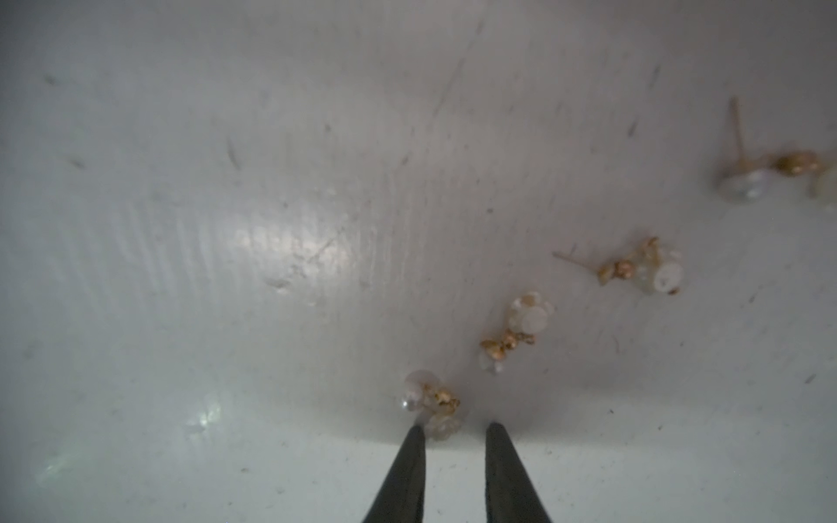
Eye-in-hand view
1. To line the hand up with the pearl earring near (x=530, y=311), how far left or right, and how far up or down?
2.1 centimeters right, 4.5 centimeters up
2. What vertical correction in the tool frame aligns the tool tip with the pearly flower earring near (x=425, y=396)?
1.7 centimeters up
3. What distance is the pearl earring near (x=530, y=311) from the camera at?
7.5 centimeters
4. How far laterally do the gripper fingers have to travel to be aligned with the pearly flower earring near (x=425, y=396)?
0.6 centimeters left
